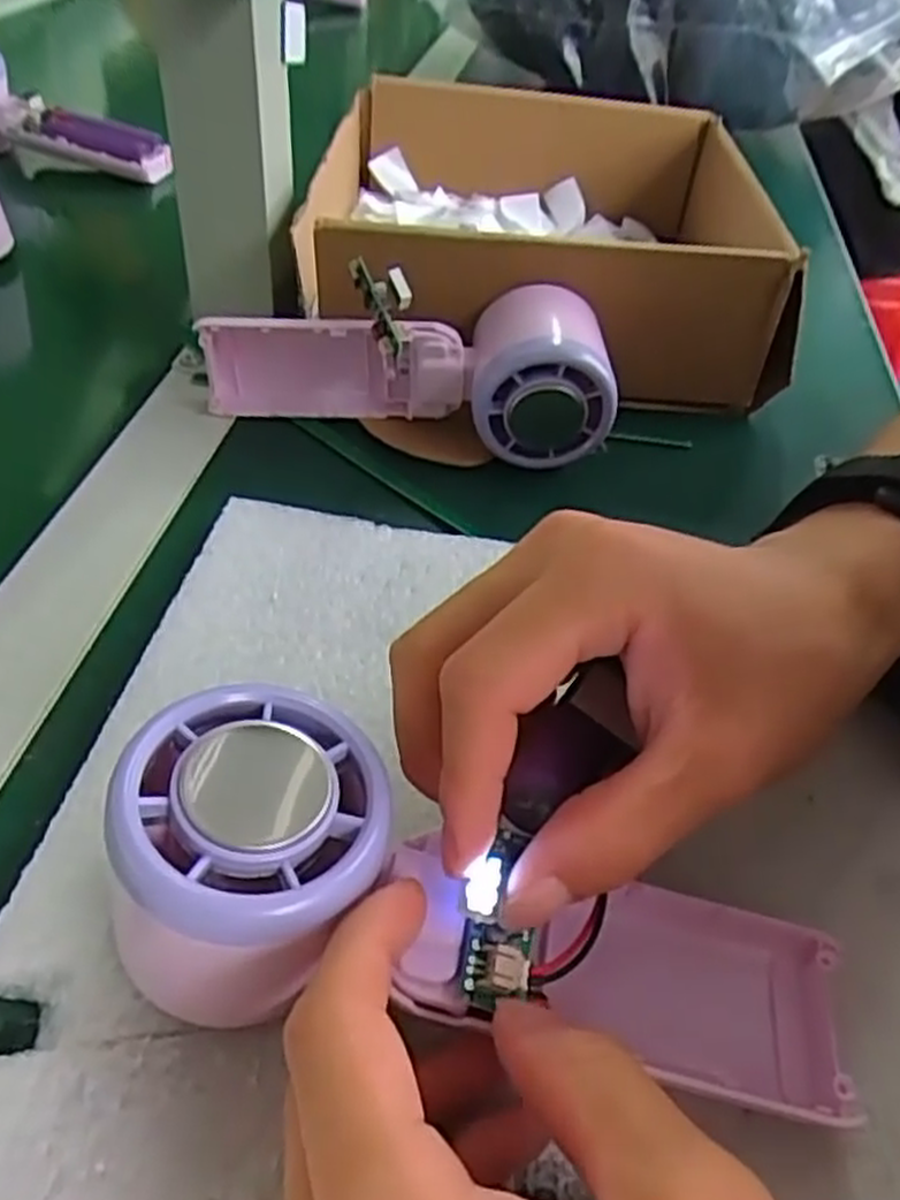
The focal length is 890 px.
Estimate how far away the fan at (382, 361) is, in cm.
36.5
